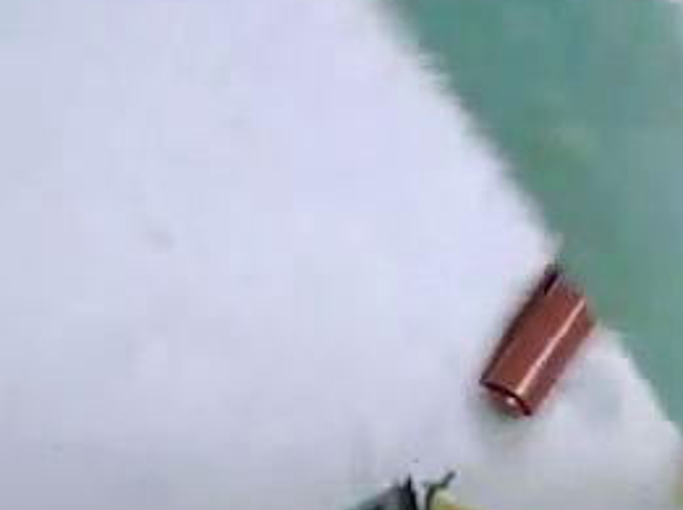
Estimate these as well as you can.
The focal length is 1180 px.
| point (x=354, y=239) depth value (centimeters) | 26.0 |
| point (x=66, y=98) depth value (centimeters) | 30.0 |
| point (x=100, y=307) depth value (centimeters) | 26.6 |
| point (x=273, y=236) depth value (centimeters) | 26.5 |
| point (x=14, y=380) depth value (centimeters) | 26.1 |
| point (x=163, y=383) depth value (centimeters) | 25.2 |
